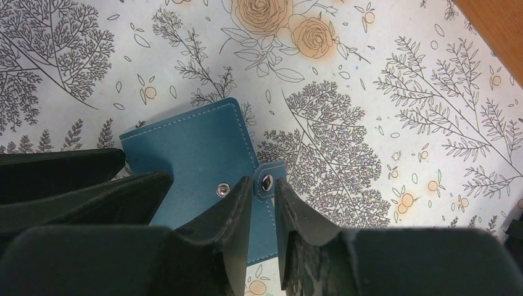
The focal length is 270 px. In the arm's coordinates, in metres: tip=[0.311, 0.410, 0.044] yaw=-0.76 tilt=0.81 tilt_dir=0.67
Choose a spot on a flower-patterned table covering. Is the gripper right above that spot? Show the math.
Flower-patterned table covering: at (373, 86)
Where the gripper would land: (260, 180)
Error right in the picture ≈ 0.086 m
Error up in the picture ≈ 0.061 m
Picture right, in the arm's axes = (cos(yaw), sin(yaw)) = (cos(-0.76), sin(-0.76)) = (0.725, -0.689)
Picture up, in the arm's axes = (-sin(yaw), cos(yaw)) = (0.689, 0.725)
Move = error right · picture right + error up · picture up = 0.086 · (0.725, -0.689) + 0.061 · (0.689, 0.725) = (0.104, -0.015) m
Target = tip + move = (0.311, 0.410) + (0.104, -0.015) = (0.415, 0.395) m
Distance to move = √(0.104² + (-0.015)²) = 0.105 m
Lined up (within 0.02 m)? 0.105 ≥ 0.02, so no
